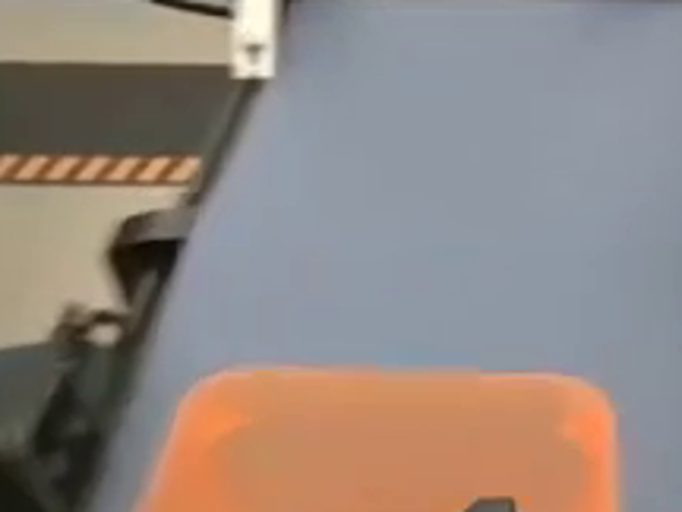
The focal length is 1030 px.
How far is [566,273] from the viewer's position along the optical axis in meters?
0.441

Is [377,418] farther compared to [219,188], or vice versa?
[219,188]

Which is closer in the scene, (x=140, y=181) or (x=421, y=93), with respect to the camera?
(x=421, y=93)

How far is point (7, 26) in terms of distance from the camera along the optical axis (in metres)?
2.786

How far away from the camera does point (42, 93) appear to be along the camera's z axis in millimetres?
2476

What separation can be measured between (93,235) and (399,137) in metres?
1.533

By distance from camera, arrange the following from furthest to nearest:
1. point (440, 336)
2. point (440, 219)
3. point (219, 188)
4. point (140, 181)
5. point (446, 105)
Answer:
point (140, 181) → point (446, 105) → point (219, 188) → point (440, 219) → point (440, 336)

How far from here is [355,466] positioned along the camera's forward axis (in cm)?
32.7

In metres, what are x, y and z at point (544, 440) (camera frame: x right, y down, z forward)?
(0.063, 0.057, 0.307)

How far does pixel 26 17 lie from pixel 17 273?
1.114 metres

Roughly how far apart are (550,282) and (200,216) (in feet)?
0.562

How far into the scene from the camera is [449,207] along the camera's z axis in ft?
1.616

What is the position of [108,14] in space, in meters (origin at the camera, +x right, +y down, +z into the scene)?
(-0.558, -0.596, 2.781)

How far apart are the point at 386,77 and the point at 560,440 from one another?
0.337 meters

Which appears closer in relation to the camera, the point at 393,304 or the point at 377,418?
the point at 377,418

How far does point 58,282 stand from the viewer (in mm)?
1900

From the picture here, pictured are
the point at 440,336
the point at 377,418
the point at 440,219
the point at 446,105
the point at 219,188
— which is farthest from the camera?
the point at 446,105

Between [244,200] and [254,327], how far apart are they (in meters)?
0.094

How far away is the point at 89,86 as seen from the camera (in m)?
2.482

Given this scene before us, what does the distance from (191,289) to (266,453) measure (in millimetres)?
147

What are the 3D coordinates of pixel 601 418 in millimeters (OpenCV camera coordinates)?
(75, 47, 285)

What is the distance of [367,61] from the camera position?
24.39 inches

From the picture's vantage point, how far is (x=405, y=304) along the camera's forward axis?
437 mm
